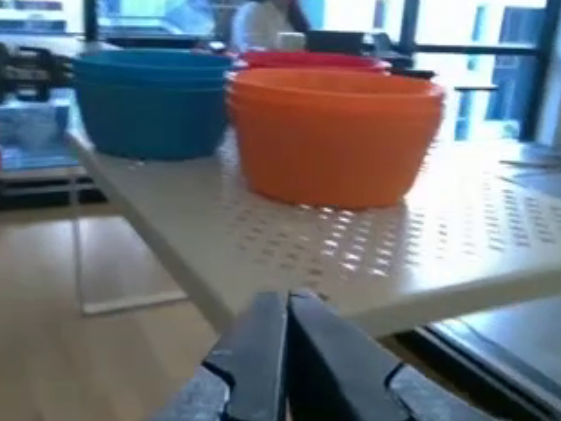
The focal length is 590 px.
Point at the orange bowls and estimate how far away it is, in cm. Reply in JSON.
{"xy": [333, 134], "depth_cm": 26.8}
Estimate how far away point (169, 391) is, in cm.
40.1
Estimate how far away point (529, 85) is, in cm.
458.9
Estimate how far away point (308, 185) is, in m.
0.288
